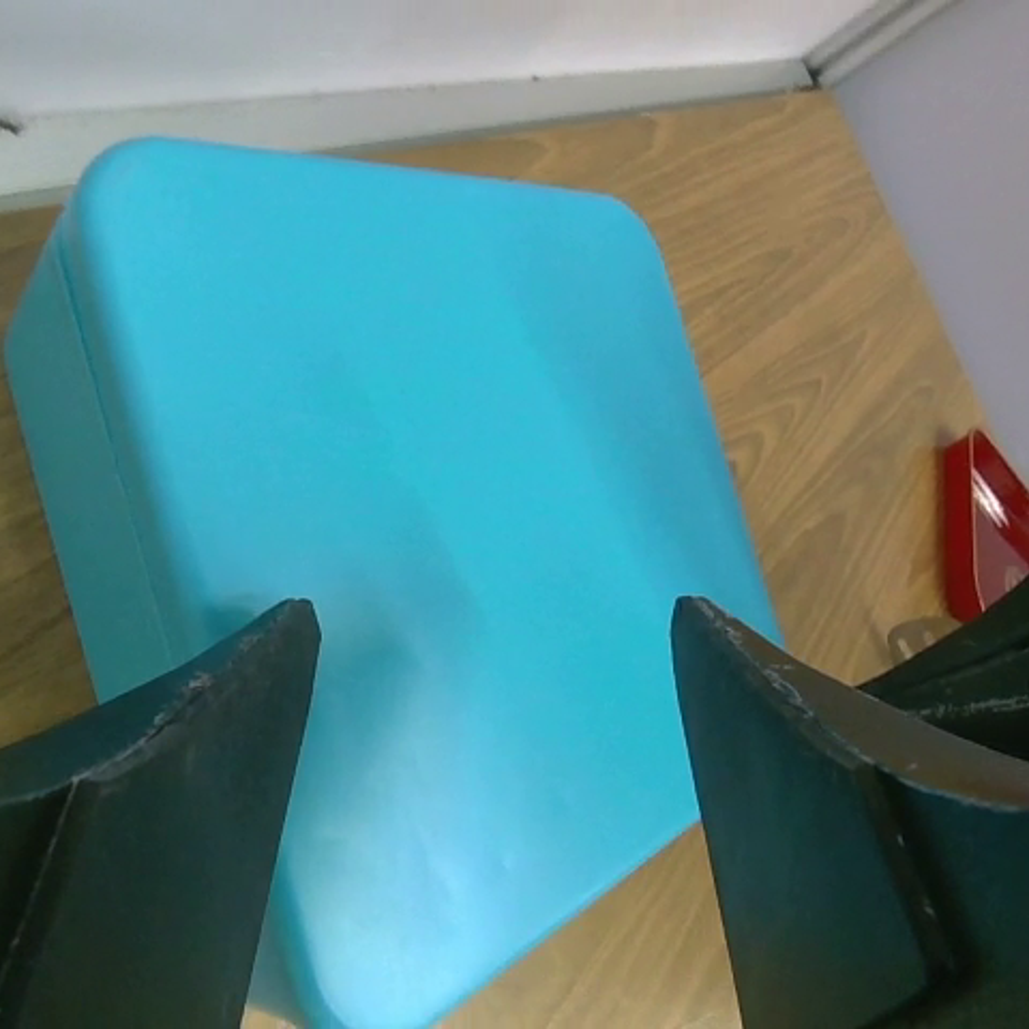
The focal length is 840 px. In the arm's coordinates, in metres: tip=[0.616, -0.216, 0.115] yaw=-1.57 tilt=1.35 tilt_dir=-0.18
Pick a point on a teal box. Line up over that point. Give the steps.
Teal box: pixel (391, 395)
Going straight down, the gripper lands at: (396, 650)
Error right in the picture ≈ -0.006 m
Error up in the picture ≈ 0.057 m
Picture right, in the arm's axes = (cos(yaw), sin(yaw)) = (cos(-1.57), sin(-1.57)) = (0.001, -1.000)
Picture up, in the arm's axes = (-sin(yaw), cos(yaw)) = (1.000, 0.001)
Move = error right · picture right + error up · picture up = -0.006 · (0.001, -1.000) + 0.057 · (1.000, 0.001) = (0.057, 0.006) m
Target = tip + move = (0.616, -0.216) + (0.057, 0.006) = (0.673, -0.210) m
Length of the move = √(0.057² + 0.006²) = 0.057 m
Lined up to begin with (within 0.02 m)? 0.057 ≥ 0.02, so no
